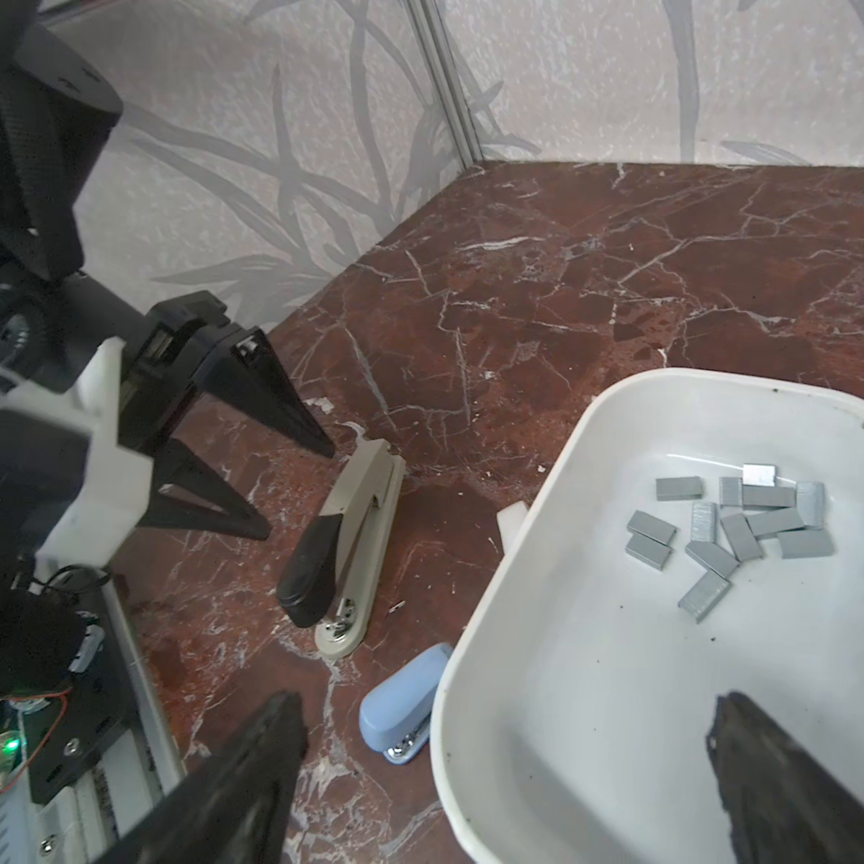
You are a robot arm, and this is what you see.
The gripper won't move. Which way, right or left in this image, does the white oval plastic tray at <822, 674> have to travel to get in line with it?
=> Left
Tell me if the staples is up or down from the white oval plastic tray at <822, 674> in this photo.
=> Up
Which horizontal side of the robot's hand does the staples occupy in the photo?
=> Right
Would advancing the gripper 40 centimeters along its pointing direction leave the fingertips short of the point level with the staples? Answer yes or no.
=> No
